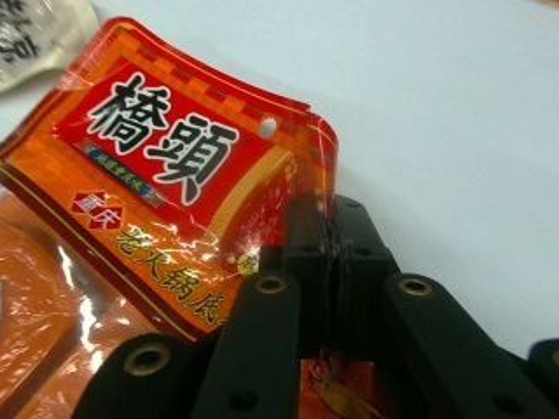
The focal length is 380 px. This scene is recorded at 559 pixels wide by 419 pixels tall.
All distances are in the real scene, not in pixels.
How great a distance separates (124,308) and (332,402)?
0.06 meters

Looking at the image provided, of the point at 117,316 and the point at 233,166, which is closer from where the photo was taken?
the point at 117,316

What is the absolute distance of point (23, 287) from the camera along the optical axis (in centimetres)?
11.5

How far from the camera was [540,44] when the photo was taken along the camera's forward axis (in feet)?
0.72

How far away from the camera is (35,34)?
0.19 meters

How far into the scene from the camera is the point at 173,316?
0.10m

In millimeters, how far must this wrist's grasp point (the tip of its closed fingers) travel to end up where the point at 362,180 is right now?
64

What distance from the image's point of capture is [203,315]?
9.5 cm

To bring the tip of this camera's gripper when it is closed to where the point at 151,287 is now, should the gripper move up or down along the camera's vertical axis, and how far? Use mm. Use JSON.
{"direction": "down", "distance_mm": 18}

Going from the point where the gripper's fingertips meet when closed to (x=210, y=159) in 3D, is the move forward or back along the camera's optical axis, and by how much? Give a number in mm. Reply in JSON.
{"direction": "forward", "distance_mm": 38}

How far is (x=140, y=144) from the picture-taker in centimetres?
15.4

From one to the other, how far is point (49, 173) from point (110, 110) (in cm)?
3.6

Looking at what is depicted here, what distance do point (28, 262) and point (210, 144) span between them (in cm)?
7.5

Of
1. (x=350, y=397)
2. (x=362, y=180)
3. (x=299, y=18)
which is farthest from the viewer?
(x=299, y=18)

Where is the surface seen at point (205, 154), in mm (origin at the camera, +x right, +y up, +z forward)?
(-30, 22, 152)

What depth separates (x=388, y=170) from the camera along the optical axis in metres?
0.17

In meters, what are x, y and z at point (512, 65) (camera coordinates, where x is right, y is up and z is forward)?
(0.131, 0.081, 0.210)

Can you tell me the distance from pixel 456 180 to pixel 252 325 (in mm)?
140

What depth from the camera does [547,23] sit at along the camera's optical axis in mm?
232

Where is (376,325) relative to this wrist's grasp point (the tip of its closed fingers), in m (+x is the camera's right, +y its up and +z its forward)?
(0.011, -0.018, -0.033)

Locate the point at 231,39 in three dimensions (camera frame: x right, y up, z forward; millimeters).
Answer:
(-27, 95, 211)

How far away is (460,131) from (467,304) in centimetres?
8.7

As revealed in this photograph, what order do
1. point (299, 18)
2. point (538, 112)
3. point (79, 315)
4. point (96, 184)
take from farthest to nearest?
point (299, 18)
point (538, 112)
point (96, 184)
point (79, 315)

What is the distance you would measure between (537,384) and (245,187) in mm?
105

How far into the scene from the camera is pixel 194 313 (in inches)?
3.83

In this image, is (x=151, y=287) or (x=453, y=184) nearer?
(x=151, y=287)

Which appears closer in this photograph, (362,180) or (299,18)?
(362,180)
